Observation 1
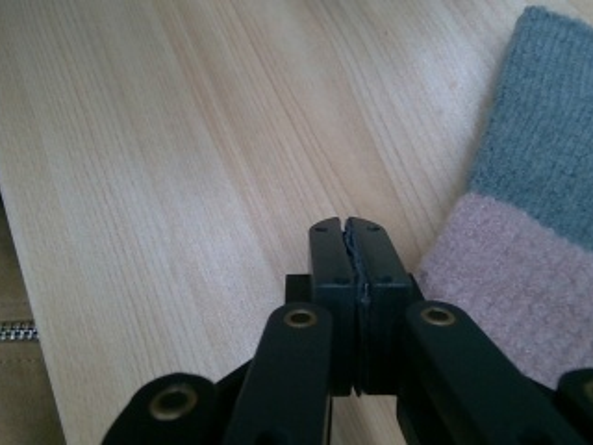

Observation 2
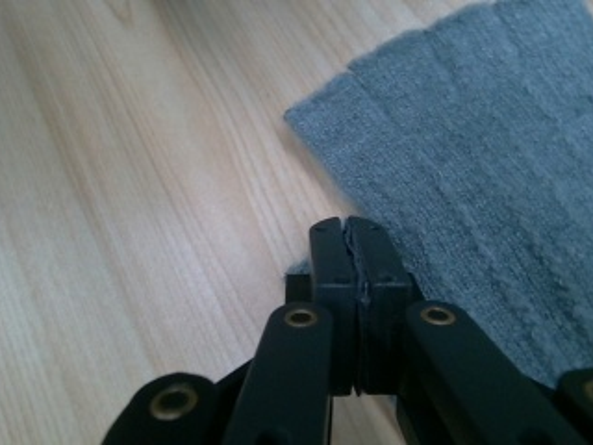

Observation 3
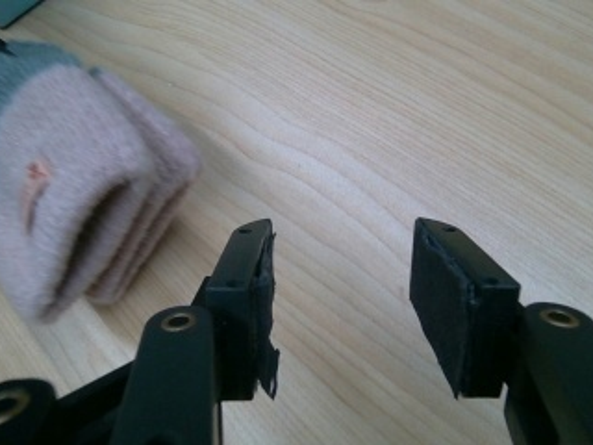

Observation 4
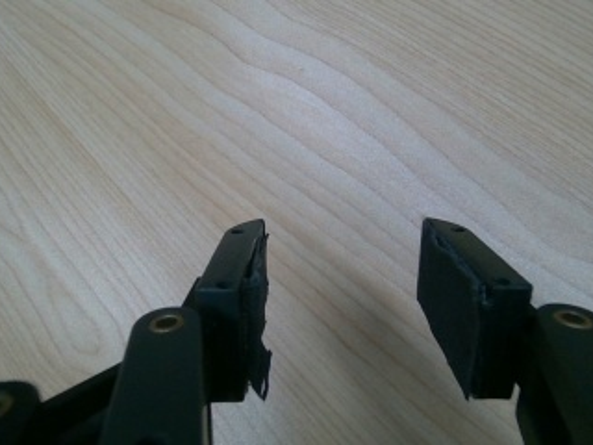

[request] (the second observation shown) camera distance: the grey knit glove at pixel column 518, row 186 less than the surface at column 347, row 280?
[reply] No
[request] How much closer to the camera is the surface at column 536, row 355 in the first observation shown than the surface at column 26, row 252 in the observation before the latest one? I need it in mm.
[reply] 54 millimeters
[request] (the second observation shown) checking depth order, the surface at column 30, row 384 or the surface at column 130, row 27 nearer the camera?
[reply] The surface at column 30, row 384
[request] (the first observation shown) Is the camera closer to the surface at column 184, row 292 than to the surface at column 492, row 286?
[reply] No
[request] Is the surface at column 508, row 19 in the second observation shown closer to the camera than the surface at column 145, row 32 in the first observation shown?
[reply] Yes
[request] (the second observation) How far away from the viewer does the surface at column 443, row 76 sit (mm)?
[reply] 121 millimeters
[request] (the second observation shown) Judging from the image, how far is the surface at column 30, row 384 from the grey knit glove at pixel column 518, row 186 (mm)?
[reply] 155 millimeters
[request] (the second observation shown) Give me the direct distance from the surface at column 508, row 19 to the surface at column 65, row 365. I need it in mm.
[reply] 172 millimeters
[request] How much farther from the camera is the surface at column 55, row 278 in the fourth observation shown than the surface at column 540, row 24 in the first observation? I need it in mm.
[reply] 22 millimeters
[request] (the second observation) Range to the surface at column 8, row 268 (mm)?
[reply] 133 millimeters
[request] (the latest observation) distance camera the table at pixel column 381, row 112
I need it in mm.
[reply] 149 millimeters
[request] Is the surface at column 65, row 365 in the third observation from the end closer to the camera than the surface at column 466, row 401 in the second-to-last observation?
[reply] Yes
